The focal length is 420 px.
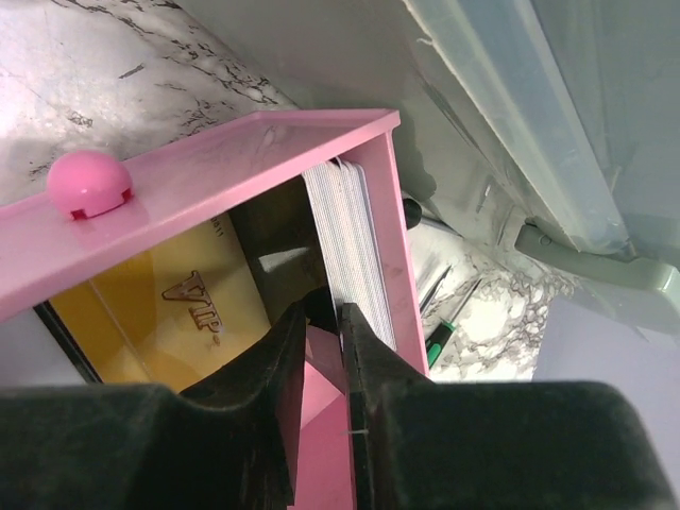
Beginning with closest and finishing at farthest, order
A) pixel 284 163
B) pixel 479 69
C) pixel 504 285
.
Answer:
pixel 479 69 → pixel 284 163 → pixel 504 285

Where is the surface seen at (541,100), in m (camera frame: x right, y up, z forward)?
(0.039, 0.031, 0.081)

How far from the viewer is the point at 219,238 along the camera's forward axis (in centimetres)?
17.2

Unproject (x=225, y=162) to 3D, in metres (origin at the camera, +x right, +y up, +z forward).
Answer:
(-0.032, 0.026, 0.112)

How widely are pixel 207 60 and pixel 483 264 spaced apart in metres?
0.257

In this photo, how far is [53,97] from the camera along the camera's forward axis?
0.125 metres

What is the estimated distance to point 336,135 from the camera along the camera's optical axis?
109mm

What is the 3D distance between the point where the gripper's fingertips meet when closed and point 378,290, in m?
0.022

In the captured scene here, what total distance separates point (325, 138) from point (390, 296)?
7.2 cm

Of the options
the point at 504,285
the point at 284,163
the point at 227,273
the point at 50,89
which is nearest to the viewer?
the point at 284,163

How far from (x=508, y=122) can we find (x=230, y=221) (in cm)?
11.9

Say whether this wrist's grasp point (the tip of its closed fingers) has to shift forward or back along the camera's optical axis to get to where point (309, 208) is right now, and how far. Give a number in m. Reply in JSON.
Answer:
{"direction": "back", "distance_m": 0.021}

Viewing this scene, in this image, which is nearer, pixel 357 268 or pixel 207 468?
pixel 207 468

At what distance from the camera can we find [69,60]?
12.6 cm

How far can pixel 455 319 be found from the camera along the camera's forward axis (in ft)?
1.076

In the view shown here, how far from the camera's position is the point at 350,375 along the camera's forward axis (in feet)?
0.277

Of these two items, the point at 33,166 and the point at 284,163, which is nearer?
the point at 284,163

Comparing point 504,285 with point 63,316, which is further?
point 504,285

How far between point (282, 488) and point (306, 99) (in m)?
0.136

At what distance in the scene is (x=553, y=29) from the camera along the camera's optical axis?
0.224 feet

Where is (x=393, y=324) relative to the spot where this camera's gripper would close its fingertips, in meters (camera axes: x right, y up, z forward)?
(0.026, -0.007, 0.018)

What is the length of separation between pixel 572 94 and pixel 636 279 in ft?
0.294

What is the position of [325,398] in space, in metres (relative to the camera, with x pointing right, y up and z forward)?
(-0.010, -0.081, 0.240)

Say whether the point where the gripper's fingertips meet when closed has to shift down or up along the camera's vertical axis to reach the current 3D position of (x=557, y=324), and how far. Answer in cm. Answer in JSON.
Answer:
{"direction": "down", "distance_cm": 5.6}

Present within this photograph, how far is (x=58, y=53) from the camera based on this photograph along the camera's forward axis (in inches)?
4.86

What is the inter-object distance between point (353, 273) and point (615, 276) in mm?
91

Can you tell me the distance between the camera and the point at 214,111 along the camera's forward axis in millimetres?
159
